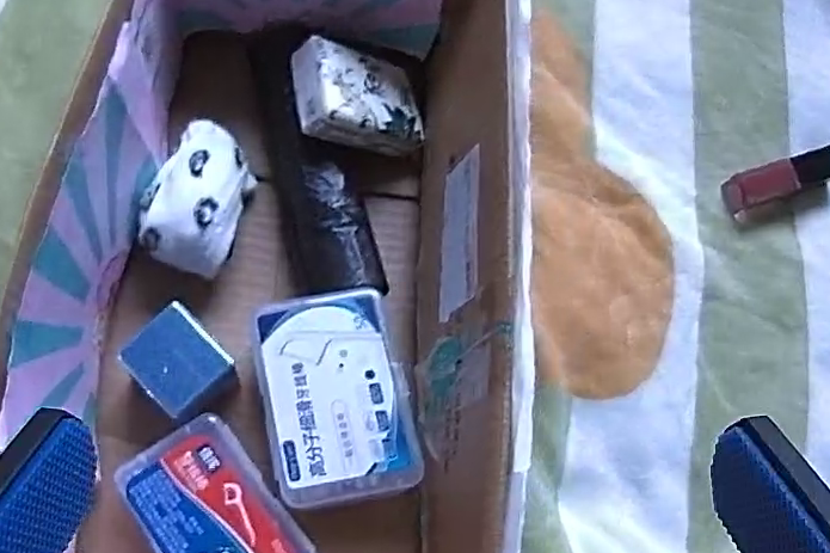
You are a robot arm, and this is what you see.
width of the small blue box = 42 millimeters.
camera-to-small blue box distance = 283 millimeters.
